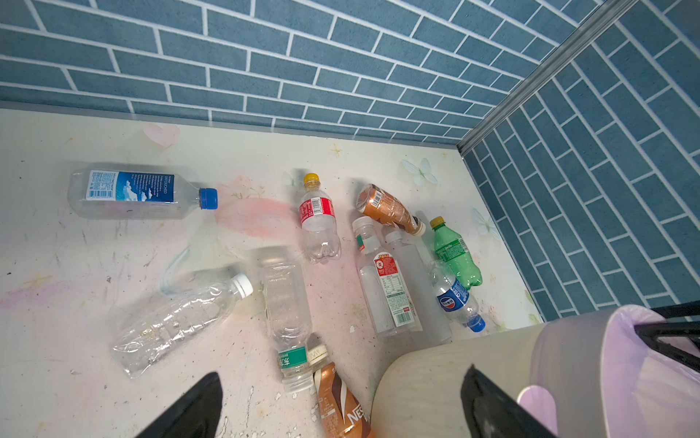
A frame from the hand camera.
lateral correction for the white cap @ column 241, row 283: left
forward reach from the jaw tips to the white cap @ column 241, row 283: 222 millimetres
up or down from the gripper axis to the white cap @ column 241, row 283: down
